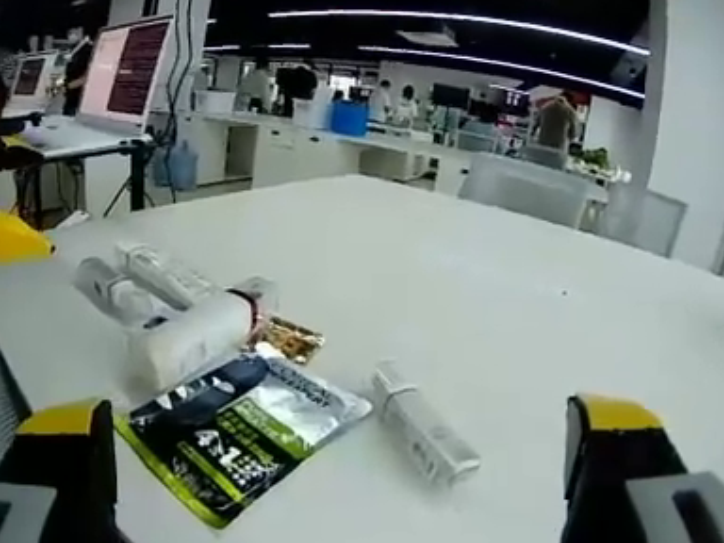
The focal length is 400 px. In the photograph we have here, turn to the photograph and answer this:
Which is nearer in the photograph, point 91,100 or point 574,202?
point 91,100

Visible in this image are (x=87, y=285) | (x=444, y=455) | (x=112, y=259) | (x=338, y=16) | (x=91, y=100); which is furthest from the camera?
(x=338, y=16)

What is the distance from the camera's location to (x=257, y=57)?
16.585ft

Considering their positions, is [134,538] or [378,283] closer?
[134,538]

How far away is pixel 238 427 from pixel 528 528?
207 mm

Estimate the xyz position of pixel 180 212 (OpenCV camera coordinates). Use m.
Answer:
(-0.337, -0.105, 0.677)

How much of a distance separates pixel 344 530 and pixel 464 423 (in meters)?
0.138

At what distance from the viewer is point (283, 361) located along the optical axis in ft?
1.113

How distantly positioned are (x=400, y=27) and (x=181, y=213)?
212.31 inches

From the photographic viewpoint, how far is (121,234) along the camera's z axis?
53.1 centimetres

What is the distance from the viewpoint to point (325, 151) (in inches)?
110.55

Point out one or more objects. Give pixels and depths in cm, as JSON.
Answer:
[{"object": "small pale tube", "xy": [425, 427], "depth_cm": 24.9}]

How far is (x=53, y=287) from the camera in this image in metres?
0.358

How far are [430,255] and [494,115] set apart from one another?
185.88 inches

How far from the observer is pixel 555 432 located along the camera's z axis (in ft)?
0.944

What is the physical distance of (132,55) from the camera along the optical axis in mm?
608

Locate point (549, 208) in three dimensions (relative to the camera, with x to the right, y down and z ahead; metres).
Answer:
(0.600, -0.187, 1.158)

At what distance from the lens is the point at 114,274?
36.2cm
